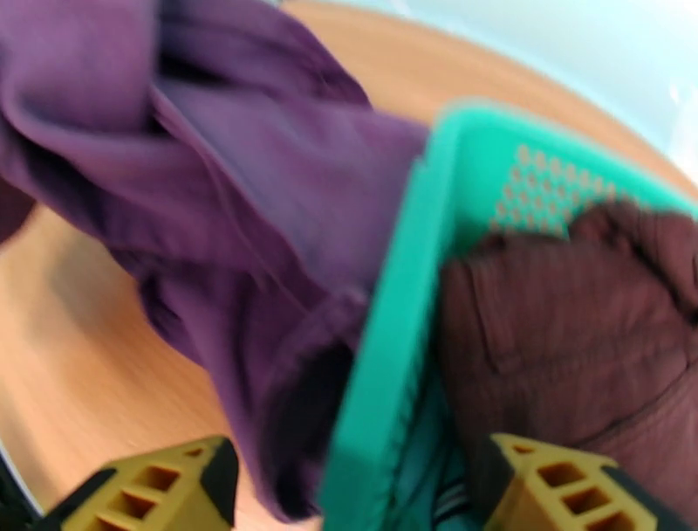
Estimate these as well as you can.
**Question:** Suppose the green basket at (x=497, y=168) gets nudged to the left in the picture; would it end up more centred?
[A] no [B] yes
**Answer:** [B]

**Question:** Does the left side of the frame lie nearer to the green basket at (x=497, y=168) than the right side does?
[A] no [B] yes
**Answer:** [A]

